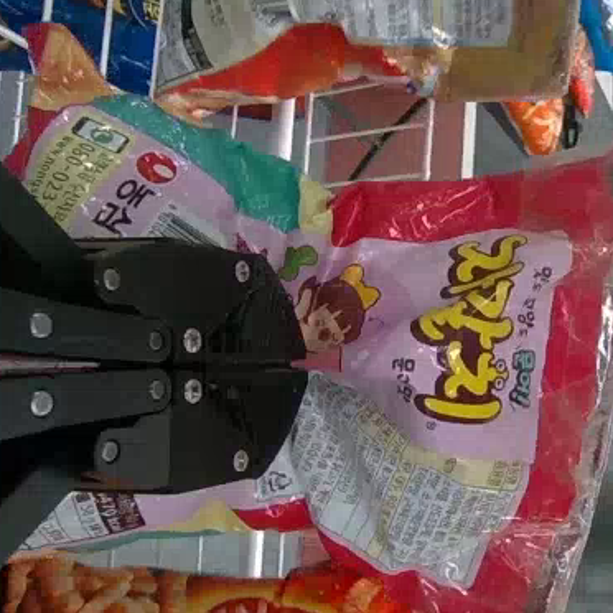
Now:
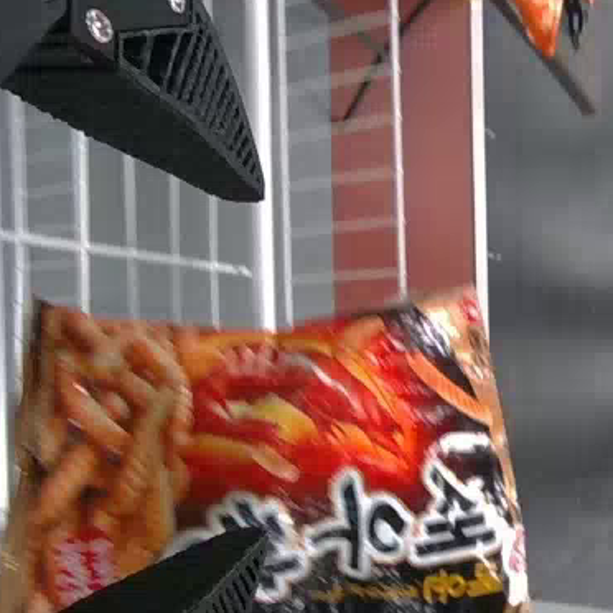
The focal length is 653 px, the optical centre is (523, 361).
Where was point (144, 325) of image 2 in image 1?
[127, 578]
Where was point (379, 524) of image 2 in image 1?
out of view
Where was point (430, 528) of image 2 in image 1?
out of view
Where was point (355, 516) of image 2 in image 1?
out of view
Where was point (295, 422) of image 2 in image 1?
out of view
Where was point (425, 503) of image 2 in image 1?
out of view
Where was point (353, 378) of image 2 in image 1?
out of view
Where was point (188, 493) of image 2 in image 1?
out of view
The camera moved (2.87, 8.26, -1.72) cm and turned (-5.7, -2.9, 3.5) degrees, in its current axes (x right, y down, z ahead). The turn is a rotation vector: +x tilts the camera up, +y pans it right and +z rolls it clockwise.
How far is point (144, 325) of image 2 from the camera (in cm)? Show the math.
Match in image 1: (127, 578)
Lens distortion: small
Without the rotation = (127, 578) rotated by (5.7, 2.9, -3.5) degrees = (192, 524)
Shift in y = 524 - 325 = 199 px
Pixels from centre = 524 - 361 = 163 px
Depth = (focal length * move down - pixels from centre * move ahead) / shift = (653 * 8.26 - 163 * (-1.72)) / 199 = (5393.78 - (-280.36)) / 199 = 5674.14 / 199 = 28.5 cm
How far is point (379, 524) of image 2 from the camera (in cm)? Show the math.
Match in image 1: out of view, so can't triangulate
Depth ≈ 26.5 cm
